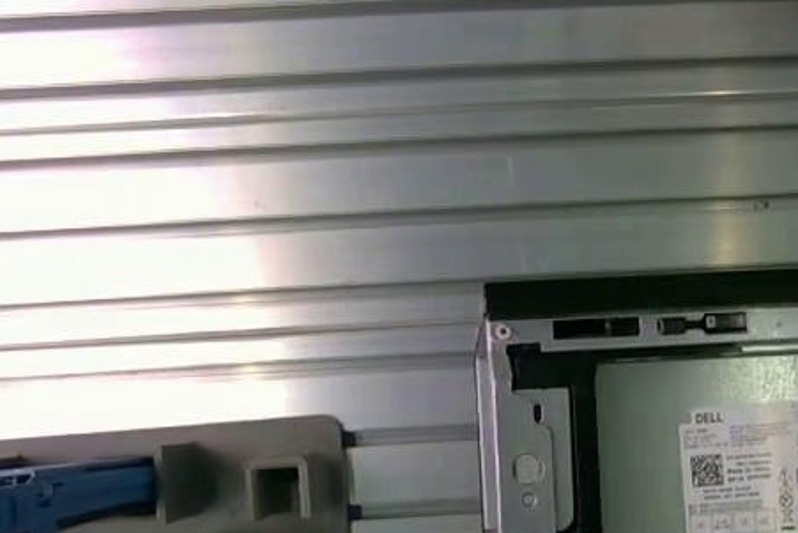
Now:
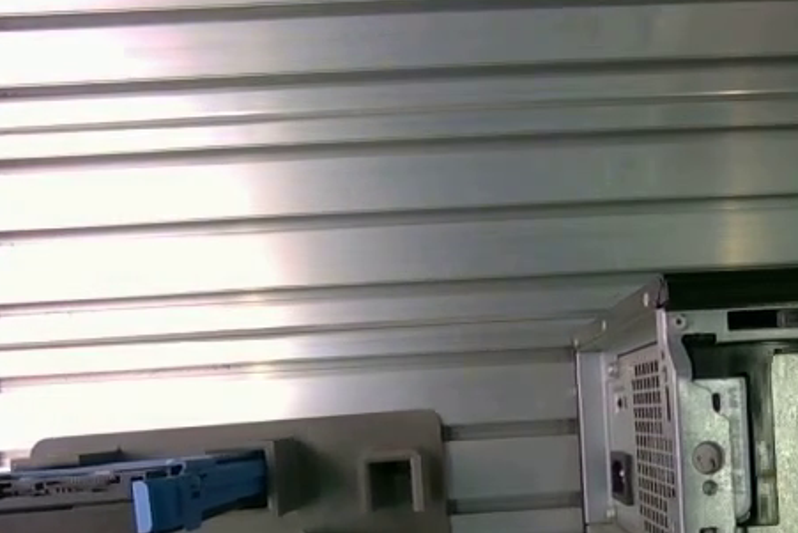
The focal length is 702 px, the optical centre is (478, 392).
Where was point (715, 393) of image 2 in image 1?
[537, 404]
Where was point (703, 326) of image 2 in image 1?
[528, 336]
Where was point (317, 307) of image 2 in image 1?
[219, 313]
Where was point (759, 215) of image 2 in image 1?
[665, 219]
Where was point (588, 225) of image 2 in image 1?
[491, 230]
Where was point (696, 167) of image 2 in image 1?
[601, 171]
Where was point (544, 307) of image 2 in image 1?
[446, 312]
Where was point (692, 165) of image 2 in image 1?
[597, 169]
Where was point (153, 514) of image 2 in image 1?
out of view
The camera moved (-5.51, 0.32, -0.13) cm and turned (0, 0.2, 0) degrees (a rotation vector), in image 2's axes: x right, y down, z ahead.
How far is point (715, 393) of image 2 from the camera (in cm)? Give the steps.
Match in image 1: (537, 404)
Lens distortion: small
Corrected for the turn = (537, 404) rotated by (0, -0.2, 0) degrees = (535, 404)
Parallax in x = 535 - 715 = -180 px
Pixels from centre = 535 - 478 = 57 px
Depth = (focal length * move right - pixels from centre * move ahead) / parallax = (702 * (-5.51) - 57 * (-0.13)) / (-180) = (-3868.02 - (-7.41)) / (-180) = -3860.61 / (-180) = 21.4 cm
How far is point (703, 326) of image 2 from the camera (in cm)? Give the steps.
Match in image 1: (528, 336)
Lens distortion: small
Corrected for the turn = (528, 336) rotated by (0, -0.2, 0) degrees = (526, 336)
Parallax in x = 526 - 703 = -177 px
Pixels from centre = 526 - 478 = 48 px
Depth = (focal length * move right - pixels from centre * move ahead) / parallax = (702 * (-5.51) - 48 * (-0.13)) / (-177) = (-3868.02 - (-6.24)) / (-177) = -3861.78 / (-177) = 21.8 cm
